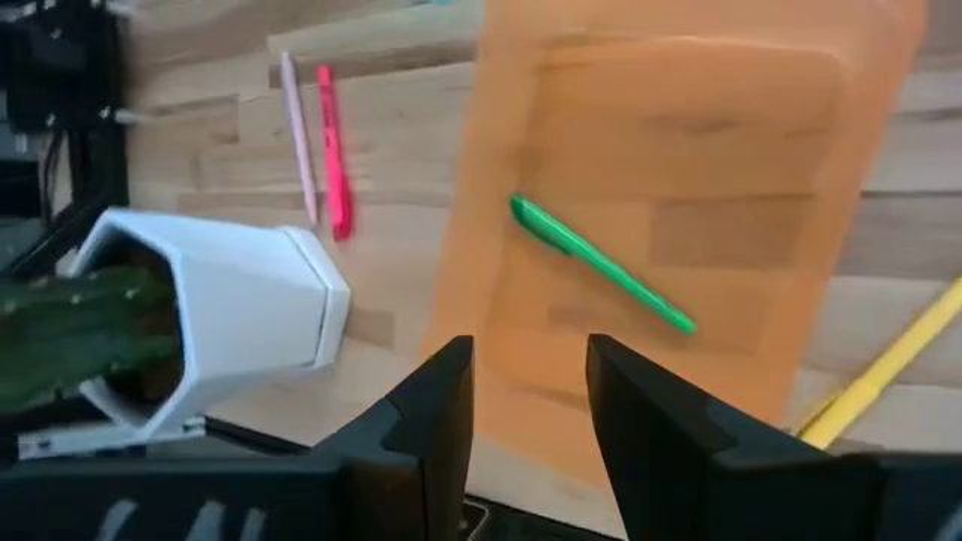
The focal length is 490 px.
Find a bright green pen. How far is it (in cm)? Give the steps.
Position in the image: (602, 266)
Endpoints: (509, 202), (694, 332)
Span in the image = √((694 - 509)² + (332 - 202)²) = 226 px
Actual span ≈ 13.9 cm
Depth = focal length · actual span / span in the image = 490 · 13.9 / 226 = 30.1 cm
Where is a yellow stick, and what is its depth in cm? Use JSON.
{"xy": [886, 370], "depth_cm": 24.5}
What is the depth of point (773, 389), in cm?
27.3
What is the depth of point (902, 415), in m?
0.248
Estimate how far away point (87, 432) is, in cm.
49.4
